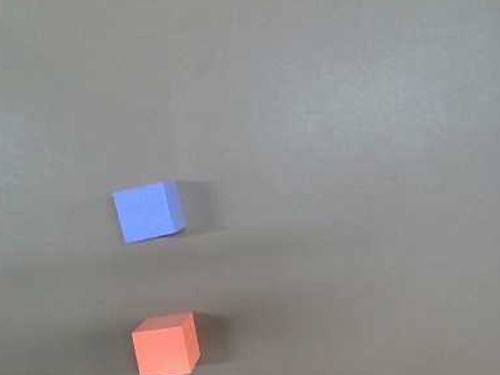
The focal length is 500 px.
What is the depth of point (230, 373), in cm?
67.5
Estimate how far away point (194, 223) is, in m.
0.639
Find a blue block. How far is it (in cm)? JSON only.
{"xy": [150, 210], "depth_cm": 57.0}
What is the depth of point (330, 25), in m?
0.594
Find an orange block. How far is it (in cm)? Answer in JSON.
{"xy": [167, 348], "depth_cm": 60.6}
